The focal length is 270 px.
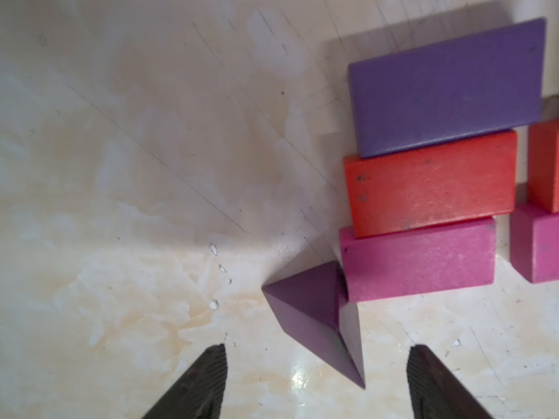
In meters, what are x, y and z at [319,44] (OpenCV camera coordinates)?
(0.015, -0.057, 0.099)

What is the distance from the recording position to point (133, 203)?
5.32 inches

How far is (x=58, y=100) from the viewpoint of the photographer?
124 millimetres

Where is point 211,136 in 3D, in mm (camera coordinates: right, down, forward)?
(-28, -29, 118)

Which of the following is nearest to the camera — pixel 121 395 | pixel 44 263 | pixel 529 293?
pixel 529 293

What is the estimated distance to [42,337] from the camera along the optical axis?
0.583 ft

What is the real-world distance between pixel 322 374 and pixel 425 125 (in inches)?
5.35

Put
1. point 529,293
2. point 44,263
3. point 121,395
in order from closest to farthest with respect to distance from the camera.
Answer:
1. point 529,293
2. point 44,263
3. point 121,395

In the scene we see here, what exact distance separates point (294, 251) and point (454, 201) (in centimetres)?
7.1

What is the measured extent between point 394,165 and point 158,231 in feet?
0.366

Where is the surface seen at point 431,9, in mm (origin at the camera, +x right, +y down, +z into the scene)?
(53, -65, 88)

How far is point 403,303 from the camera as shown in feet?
0.423

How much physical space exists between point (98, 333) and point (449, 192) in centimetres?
19.6

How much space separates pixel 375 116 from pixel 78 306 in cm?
17.9

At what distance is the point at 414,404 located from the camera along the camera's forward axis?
0.083m

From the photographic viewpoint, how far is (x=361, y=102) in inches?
3.50

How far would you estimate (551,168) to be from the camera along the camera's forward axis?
8.5 cm

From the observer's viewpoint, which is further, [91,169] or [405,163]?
[91,169]

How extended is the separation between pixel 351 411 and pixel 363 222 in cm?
12.5

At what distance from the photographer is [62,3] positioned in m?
0.111

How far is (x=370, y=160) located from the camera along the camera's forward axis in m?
0.095

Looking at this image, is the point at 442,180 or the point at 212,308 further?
the point at 212,308

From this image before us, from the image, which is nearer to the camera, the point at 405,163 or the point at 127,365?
the point at 405,163
